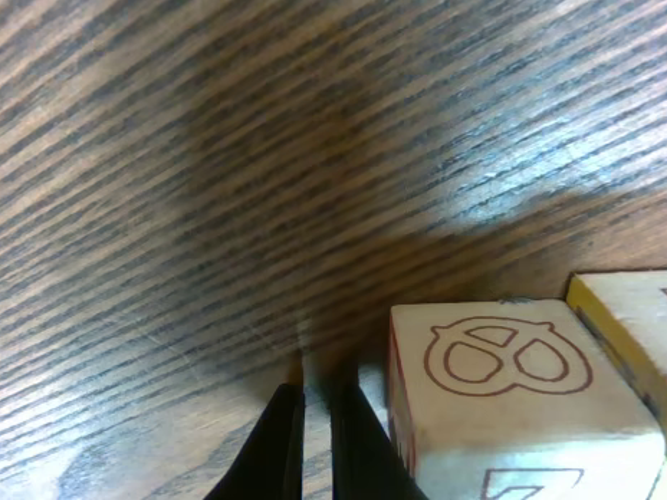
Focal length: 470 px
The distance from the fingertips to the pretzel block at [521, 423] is 0.046 meters.
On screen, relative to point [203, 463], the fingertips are higher.
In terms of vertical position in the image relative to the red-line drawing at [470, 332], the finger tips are further down.
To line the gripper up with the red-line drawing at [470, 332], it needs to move 0.026 meters to the right.
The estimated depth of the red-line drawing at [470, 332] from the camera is 0.076 meters.
